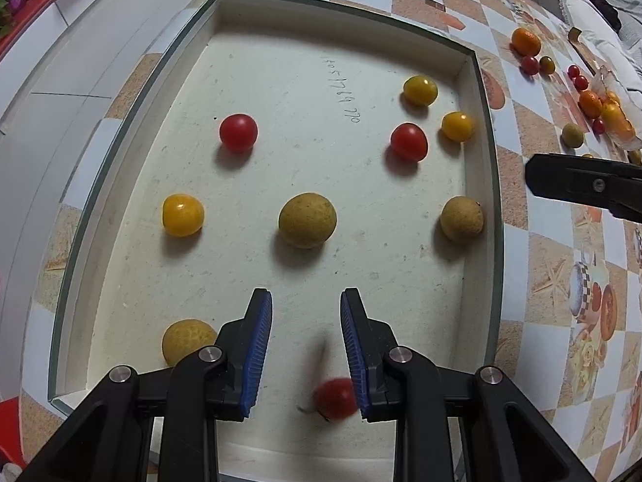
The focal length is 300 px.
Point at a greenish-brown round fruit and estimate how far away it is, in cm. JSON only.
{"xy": [306, 219], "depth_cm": 13.8}
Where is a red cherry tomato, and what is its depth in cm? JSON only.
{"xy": [409, 142], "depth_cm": 16.4}
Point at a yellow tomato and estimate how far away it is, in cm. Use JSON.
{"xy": [181, 213], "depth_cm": 13.7}
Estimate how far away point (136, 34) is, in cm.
95.2
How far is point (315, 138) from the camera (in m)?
0.18
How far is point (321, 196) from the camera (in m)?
0.14
